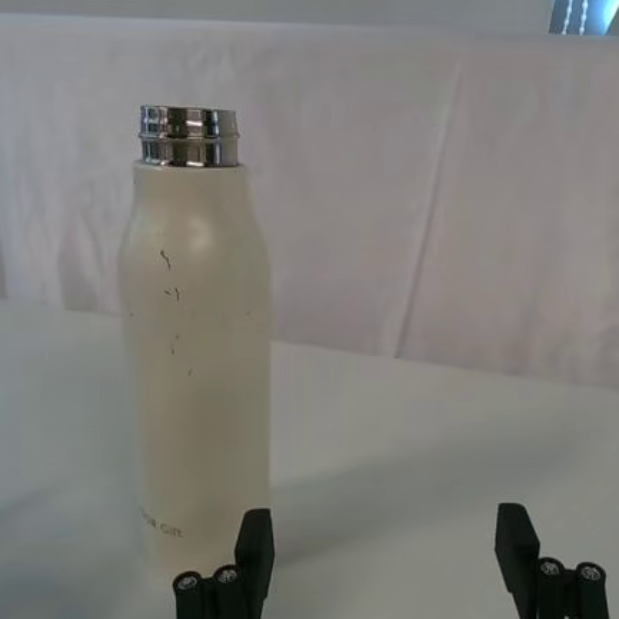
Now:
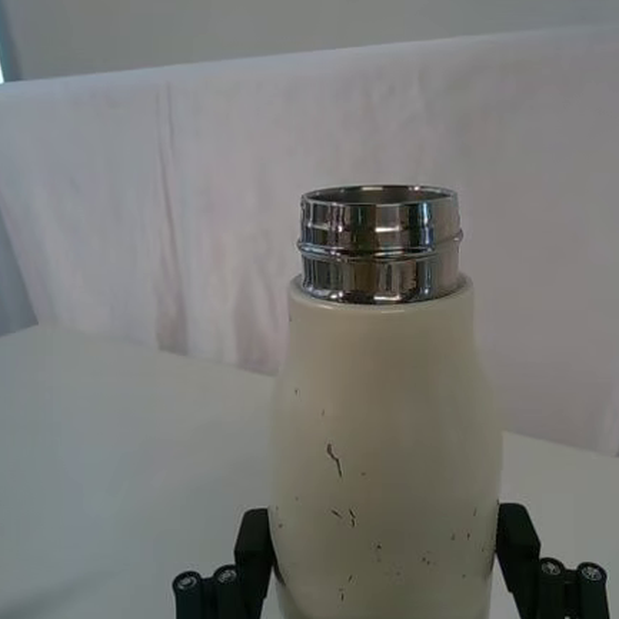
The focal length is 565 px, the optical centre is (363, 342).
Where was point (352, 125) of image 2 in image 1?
[171, 87]
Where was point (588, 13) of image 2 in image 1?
[373, 15]
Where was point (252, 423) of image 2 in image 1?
[85, 349]
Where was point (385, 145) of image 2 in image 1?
[201, 107]
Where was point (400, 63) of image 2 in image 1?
[213, 37]
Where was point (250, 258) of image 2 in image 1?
[75, 207]
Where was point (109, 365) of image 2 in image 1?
out of view
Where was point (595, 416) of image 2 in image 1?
[377, 333]
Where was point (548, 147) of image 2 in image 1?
[334, 117]
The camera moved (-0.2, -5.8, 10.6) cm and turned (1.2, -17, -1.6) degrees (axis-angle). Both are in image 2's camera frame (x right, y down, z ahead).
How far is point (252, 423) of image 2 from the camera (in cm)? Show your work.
In image 1: (85, 349)
Lens distortion: small
Corrected for the turn = (85, 349) rotated by (-1.2, 17, 1.6) degrees = (271, 355)
Parallax in y = 355 - 423 = -68 px
Pixels from centre = 355 - 342 = 13 px
Depth = (focal length · move down - pixels from centre · move ahead) / parallax = (565 · (-5.8) - 13 · 10.6) / (-68) = (-3277 - 137.8) / (-68) = -3414.8 / (-68) = 50.2 cm
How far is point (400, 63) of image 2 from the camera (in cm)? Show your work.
In image 1: (213, 37)
Lens distortion: small
Corrected for the turn = (213, 37) rotated by (-1.2, 17, 1.6) degrees = (393, 60)
Parallax in x = 393 - 400 = -7 px, too small to triangulate
Depth by eye ≈ 48.1 cm
